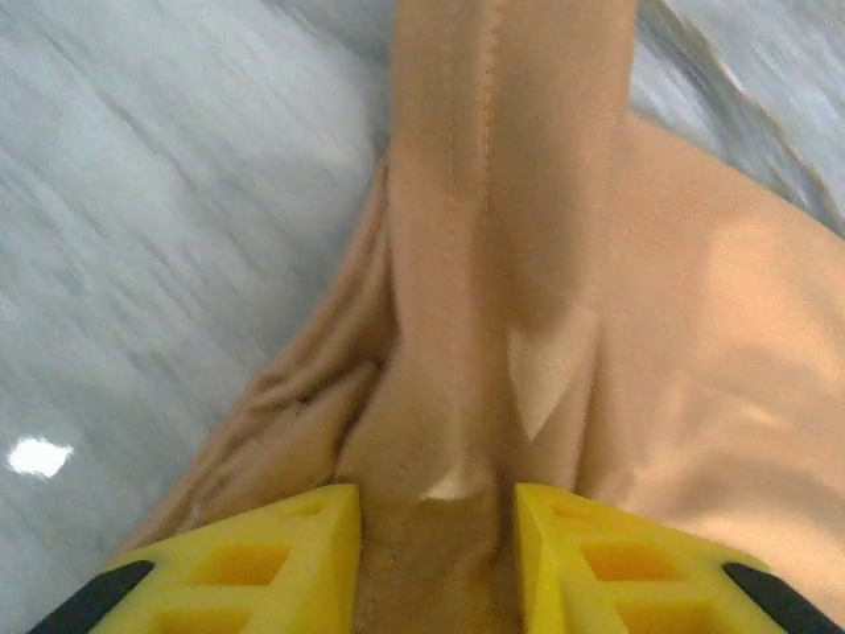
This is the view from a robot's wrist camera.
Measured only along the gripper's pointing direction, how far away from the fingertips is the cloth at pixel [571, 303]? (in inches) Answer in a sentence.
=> Looking down the gripper's axis, the fingertips are behind the cloth at pixel [571, 303] by 0.8 inches.
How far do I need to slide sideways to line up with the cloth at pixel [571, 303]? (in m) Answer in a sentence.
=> Centering the tool tip on the cloth at pixel [571, 303] calls for a sideways translation of 0.025 metres right.
